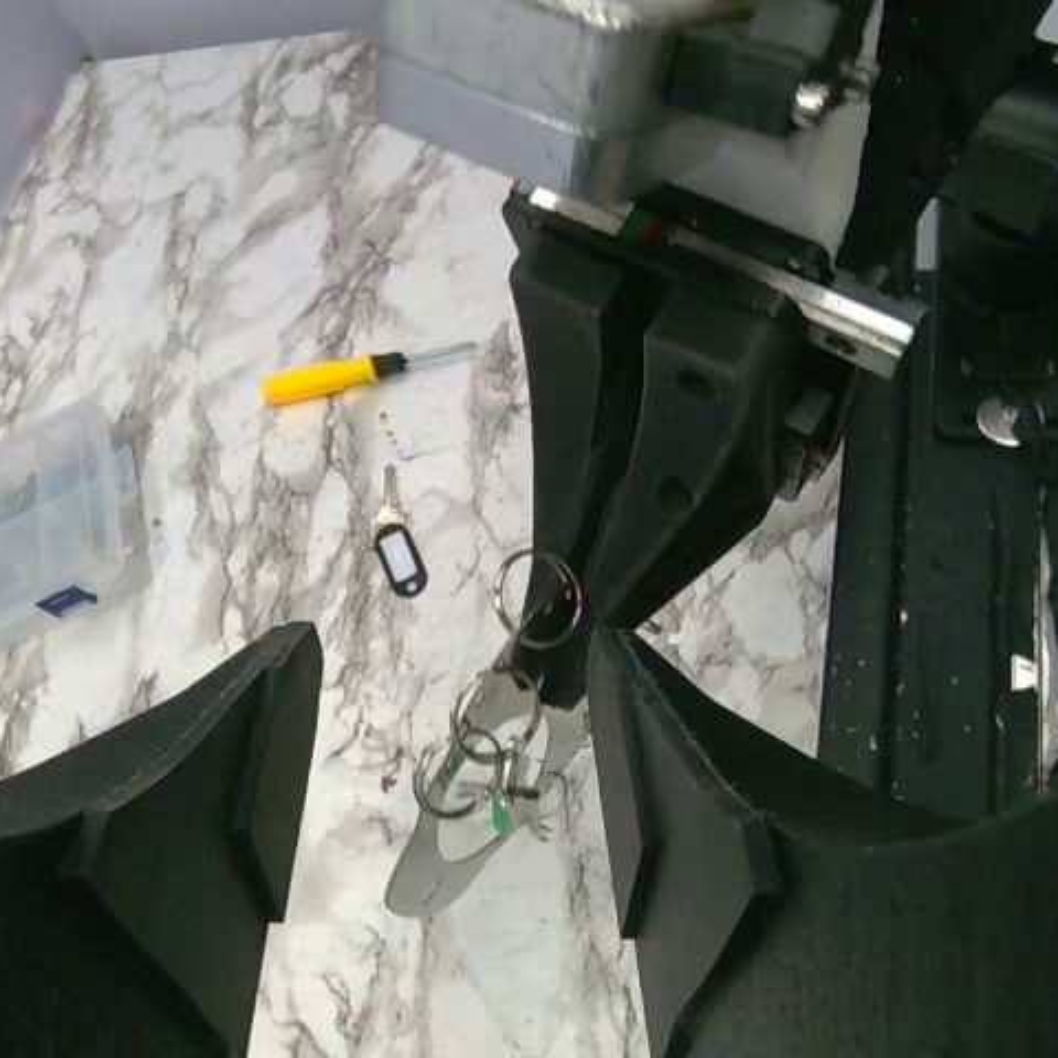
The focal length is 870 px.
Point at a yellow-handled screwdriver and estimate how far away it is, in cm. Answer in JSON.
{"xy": [300, 384], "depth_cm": 56.1}
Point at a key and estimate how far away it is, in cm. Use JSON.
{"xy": [393, 545], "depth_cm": 50.7}
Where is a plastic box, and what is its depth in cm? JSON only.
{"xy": [16, 538], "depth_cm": 54.2}
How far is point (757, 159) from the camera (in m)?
0.132
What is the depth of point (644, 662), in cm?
12.5
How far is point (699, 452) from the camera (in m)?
0.167
